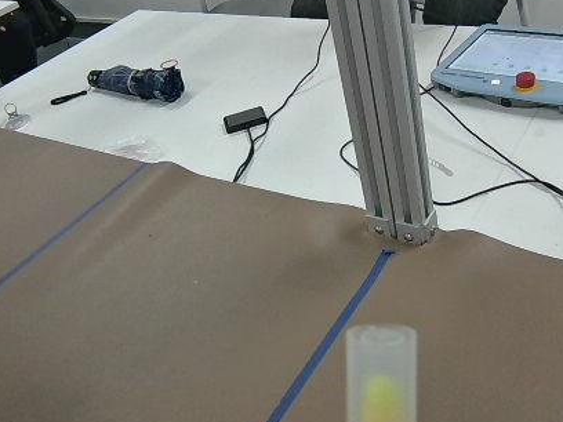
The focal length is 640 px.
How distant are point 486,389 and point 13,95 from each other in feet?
4.29

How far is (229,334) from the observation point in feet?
1.98

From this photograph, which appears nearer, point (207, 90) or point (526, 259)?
point (526, 259)

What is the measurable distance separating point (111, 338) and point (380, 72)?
0.36 meters

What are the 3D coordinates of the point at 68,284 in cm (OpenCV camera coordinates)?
(-23.1, 8.0, 71.8)

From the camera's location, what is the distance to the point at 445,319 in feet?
1.82

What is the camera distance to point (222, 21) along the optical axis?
1.56 m

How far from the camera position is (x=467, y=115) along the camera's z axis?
98.6 cm

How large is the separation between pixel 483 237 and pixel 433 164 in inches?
12.39

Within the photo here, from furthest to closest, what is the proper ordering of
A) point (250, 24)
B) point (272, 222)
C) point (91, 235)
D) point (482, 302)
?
point (250, 24)
point (91, 235)
point (272, 222)
point (482, 302)

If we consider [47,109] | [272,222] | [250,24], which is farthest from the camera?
[250,24]

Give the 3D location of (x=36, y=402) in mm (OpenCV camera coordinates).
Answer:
(-219, 171, 598)

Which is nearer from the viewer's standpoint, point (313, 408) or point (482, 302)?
point (313, 408)

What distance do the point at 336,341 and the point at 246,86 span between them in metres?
0.78

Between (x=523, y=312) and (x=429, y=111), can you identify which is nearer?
(x=523, y=312)

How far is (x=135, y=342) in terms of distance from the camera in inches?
24.62

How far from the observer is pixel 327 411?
51.3 cm

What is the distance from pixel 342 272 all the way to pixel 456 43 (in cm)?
73.4

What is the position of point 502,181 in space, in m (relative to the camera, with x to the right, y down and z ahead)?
(0.299, -0.040, 0.842)

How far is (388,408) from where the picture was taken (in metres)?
0.14

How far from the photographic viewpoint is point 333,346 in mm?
560

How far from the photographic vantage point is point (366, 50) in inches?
20.50

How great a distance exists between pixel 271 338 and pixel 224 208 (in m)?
0.22
